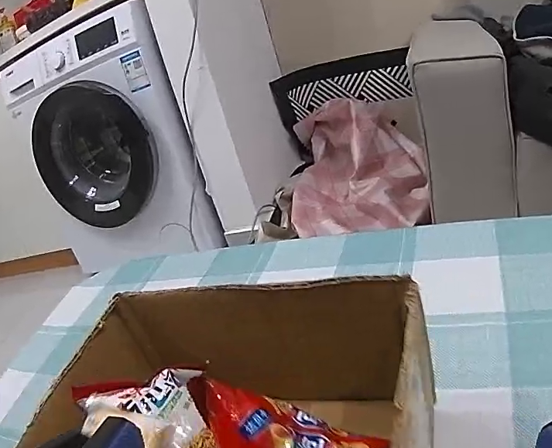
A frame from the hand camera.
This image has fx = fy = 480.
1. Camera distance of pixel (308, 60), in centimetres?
About 235.4 cm
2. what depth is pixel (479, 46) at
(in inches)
About 41.7 in
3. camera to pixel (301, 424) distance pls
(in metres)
About 0.198 m
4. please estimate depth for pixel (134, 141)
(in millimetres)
About 1678 mm
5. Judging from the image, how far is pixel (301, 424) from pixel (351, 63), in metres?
About 2.220 m
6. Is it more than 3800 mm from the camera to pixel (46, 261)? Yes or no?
No
